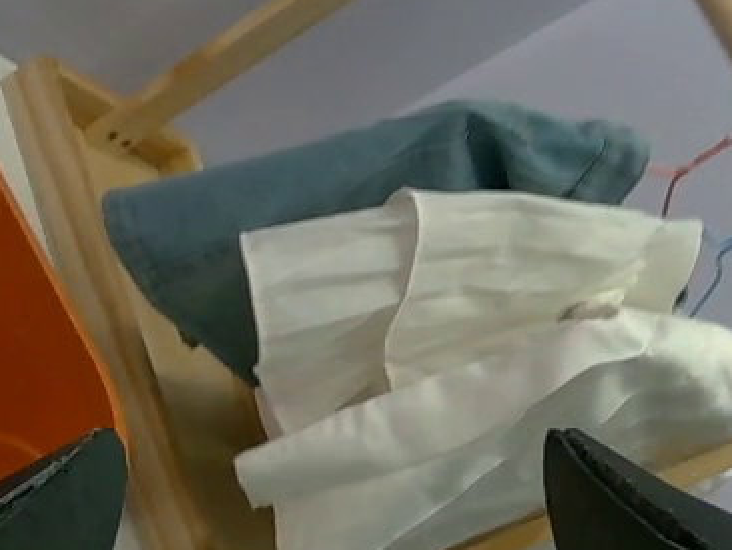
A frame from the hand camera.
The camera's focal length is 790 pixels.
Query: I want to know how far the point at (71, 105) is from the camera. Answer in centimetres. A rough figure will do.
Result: Somewhere near 79 centimetres.
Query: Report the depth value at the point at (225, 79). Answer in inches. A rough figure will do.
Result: That's 32 inches.
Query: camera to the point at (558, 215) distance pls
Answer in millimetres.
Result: It's about 493 millimetres away.
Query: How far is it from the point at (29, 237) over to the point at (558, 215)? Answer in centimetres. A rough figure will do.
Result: That's roughly 30 centimetres.
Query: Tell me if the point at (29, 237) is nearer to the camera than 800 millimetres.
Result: Yes.
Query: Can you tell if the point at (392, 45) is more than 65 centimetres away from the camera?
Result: Yes.
